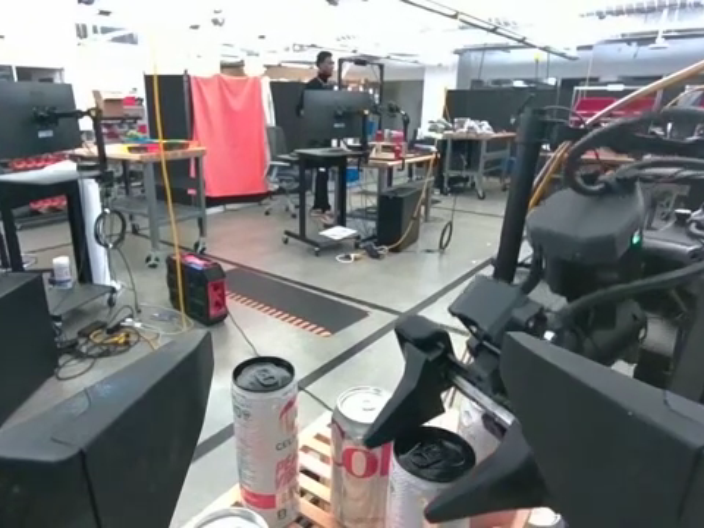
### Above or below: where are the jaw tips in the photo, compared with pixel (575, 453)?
The jaw tips appear above pixel (575, 453) in the photo.

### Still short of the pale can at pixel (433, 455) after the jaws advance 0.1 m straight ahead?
Yep

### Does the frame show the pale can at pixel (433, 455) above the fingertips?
Nope.

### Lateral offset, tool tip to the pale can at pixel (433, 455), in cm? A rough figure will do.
7 cm to the right, more or less.

